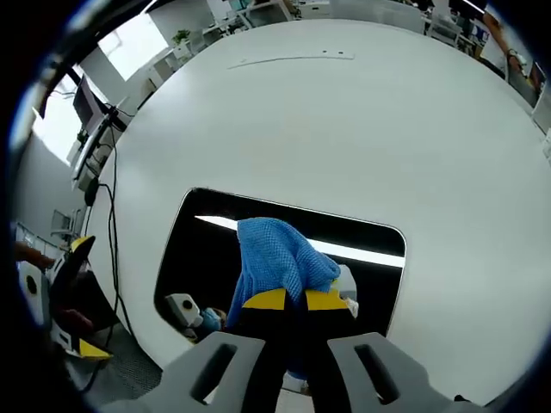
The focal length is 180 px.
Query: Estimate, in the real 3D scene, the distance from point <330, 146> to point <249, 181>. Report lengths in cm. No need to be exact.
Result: 9 cm
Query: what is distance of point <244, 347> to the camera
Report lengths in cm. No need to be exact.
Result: 5 cm
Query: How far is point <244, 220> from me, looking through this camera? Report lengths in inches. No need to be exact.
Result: 5 in
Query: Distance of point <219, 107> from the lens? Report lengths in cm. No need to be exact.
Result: 26 cm
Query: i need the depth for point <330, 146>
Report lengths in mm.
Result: 178 mm
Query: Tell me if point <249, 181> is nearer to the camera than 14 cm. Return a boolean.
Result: false
